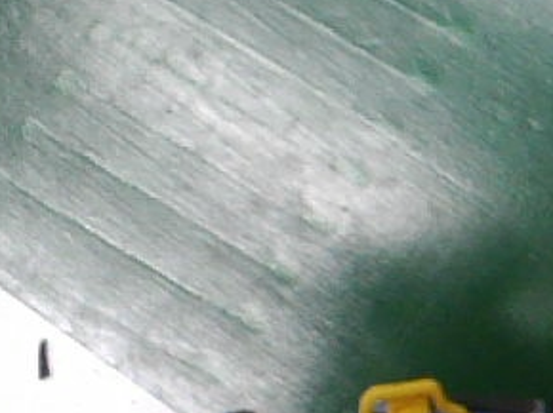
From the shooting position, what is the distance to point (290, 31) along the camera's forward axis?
24.0 centimetres

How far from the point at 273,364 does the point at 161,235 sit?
4.3cm

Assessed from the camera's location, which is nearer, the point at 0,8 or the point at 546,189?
the point at 546,189

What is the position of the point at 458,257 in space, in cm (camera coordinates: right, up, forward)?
(4.5, -1.3, 23.0)

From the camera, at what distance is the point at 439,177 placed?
23.2 cm

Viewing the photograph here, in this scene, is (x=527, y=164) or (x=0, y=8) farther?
(x=0, y=8)

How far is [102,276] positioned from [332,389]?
2.54 inches

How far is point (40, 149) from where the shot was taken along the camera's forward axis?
0.249 metres

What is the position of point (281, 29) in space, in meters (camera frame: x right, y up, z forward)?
(0.001, 0.045, 0.241)

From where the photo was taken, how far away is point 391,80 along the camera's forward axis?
23.5 cm

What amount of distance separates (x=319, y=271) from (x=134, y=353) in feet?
0.166

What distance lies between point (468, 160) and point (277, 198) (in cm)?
4.9

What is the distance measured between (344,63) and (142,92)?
5.2 cm

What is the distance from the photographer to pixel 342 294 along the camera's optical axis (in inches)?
9.22

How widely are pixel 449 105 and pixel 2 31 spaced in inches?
4.53

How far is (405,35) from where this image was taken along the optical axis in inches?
9.27

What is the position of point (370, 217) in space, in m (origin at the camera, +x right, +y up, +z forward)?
(0.024, -0.003, 0.234)

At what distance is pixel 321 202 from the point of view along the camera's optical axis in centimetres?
23.7

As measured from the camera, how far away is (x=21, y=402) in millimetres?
319

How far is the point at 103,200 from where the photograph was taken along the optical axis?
0.806ft
